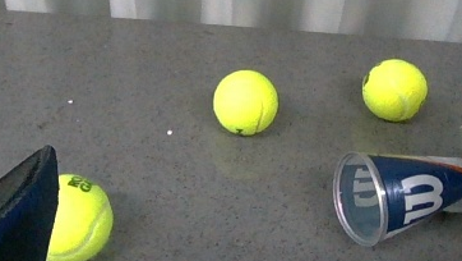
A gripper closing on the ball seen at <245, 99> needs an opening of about 6.5 centimeters.
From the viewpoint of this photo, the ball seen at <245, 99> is 50.5 centimeters away.
